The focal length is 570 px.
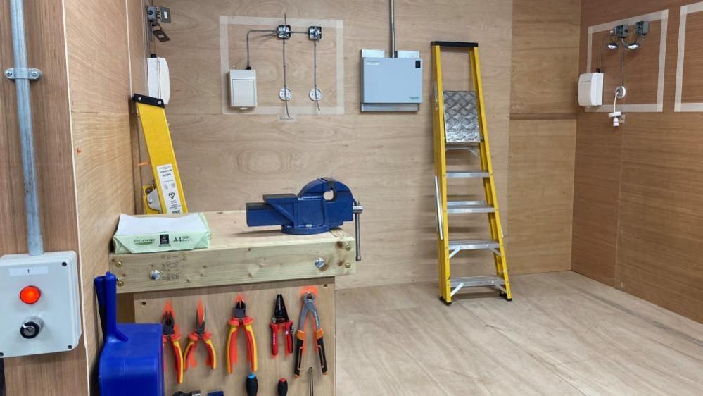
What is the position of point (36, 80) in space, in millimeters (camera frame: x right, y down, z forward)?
(-662, -246, 1188)

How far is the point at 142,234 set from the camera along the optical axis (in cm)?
173

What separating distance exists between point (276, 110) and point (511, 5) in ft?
6.70

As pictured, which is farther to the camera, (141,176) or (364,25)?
(364,25)

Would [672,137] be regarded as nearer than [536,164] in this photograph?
Yes

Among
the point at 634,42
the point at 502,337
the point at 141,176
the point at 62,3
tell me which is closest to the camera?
the point at 62,3

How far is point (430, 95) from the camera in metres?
4.34

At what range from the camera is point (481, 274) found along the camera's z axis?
4.59 m

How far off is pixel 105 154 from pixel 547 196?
3888 mm

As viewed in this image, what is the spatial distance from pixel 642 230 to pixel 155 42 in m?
3.64

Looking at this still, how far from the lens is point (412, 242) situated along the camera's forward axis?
14.5 ft

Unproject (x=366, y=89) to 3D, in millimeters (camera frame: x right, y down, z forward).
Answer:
(112, -782, 4094)

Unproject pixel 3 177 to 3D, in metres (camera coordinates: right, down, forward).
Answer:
(-0.74, -0.04, 1.20)

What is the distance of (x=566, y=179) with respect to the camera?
480 centimetres

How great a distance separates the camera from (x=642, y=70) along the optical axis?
4.08 m

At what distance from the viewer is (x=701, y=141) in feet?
11.9

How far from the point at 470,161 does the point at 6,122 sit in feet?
12.1

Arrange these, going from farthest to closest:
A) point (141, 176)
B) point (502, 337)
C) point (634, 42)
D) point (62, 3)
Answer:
point (634, 42), point (502, 337), point (141, 176), point (62, 3)

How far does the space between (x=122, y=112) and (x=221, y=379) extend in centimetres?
106

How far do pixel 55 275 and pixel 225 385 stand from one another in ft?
2.82

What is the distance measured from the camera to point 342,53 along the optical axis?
4105 mm

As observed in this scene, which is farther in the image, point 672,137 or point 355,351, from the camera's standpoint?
point 672,137

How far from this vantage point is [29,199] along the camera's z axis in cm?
119
